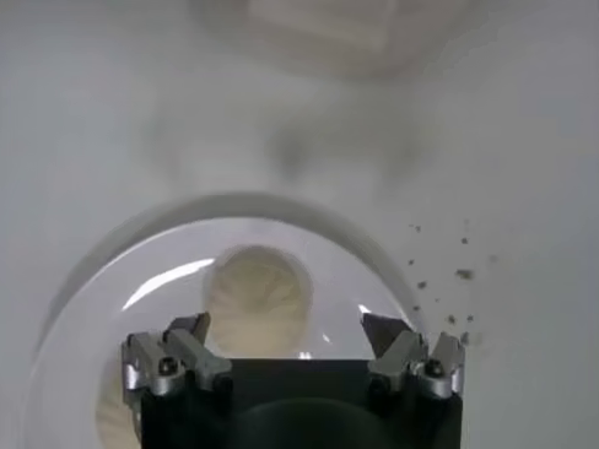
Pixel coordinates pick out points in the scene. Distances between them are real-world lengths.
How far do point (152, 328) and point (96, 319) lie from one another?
0.043 m

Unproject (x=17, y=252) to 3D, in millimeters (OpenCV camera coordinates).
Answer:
(-223, 22, 300)

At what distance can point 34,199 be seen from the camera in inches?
12.07

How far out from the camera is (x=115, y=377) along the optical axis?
29.7 cm

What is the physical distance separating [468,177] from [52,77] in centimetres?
37.5

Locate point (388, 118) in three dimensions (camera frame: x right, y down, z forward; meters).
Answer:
(0.080, -0.097, 0.378)

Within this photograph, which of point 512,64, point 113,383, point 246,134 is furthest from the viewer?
point 512,64

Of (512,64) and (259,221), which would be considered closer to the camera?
(259,221)

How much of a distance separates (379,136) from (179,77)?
0.183 metres

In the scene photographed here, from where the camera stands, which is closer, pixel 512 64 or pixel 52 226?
pixel 52 226

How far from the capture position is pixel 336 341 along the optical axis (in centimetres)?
33.7

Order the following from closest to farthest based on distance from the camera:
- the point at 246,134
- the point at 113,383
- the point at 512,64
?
the point at 113,383 → the point at 246,134 → the point at 512,64

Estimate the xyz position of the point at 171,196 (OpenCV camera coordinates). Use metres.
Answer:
(-0.106, -0.023, 0.328)

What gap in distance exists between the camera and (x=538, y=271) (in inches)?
15.59

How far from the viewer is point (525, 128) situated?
0.410 meters

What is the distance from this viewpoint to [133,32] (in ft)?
1.097

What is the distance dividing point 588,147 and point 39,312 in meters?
0.525

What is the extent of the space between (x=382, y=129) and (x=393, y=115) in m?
0.017

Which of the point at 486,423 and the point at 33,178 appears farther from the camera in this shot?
the point at 486,423

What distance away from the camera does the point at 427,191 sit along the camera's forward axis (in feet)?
1.238

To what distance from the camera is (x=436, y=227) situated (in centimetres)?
37.4

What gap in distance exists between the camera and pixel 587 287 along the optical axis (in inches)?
16.17

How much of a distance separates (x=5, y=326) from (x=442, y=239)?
37.1 cm
